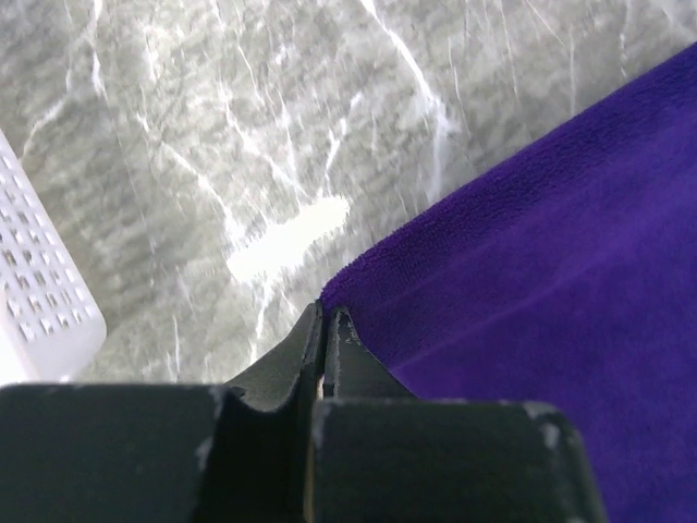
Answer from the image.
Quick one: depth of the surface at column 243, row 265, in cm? 23.2 centimetres
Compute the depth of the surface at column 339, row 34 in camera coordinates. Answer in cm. 21.4 centimetres
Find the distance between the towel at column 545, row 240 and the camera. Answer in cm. 19.8 centimetres
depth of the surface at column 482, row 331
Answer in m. 0.214 metres
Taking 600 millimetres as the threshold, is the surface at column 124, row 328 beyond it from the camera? no
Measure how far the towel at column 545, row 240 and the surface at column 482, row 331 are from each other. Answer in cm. 5.4 centimetres
